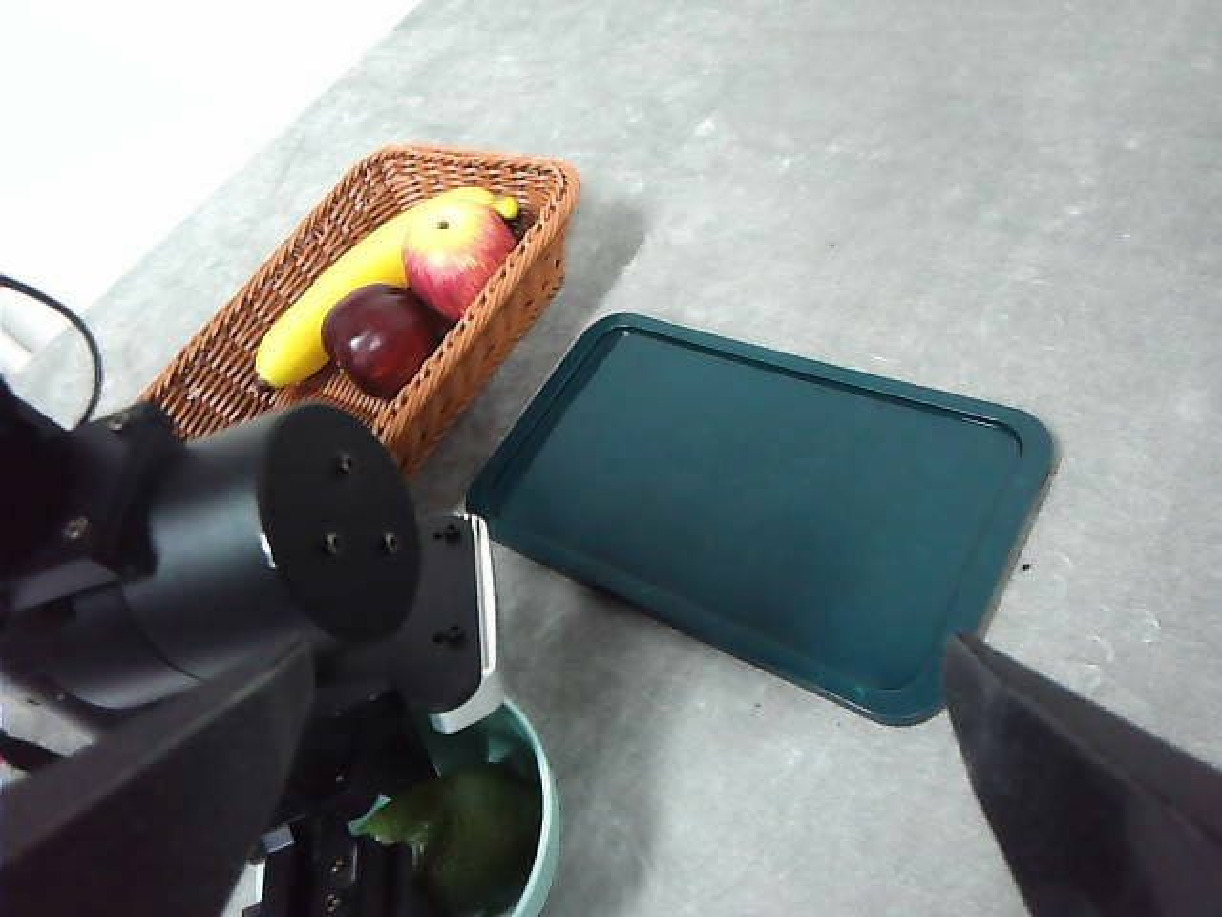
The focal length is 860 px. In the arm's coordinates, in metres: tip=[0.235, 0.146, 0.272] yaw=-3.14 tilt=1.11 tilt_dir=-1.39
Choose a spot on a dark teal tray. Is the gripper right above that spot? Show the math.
Dark teal tray: at (808, 514)
Going straight down, the gripper lands: below the image
Gap right in the image ≈ 0.008 m
Gap up in the image ≈ 0.189 m
Image right, in the arm's axes = (cos(yaw), sin(yaw)) = (cos(-3.14), sin(-3.14)) = (-1.000, -0.002)
Image up, in the arm's axes = (-sin(yaw), cos(yaw)) = (0.002, -1.000)
Move = gap right × image right + gap up × image up = 0.008 × (-1.000, -0.002) + 0.189 × (0.002, -1.000) = (-0.008, -0.189) m
Goal = tip + move = (0.235, 0.146) + (-0.008, -0.189) = (0.227, -0.043) m
Distance to move = √((-0.008)² + (-0.189)²) = 0.189 m
Lined up (within 0.02 m)? 0.189 ≥ 0.02, so no
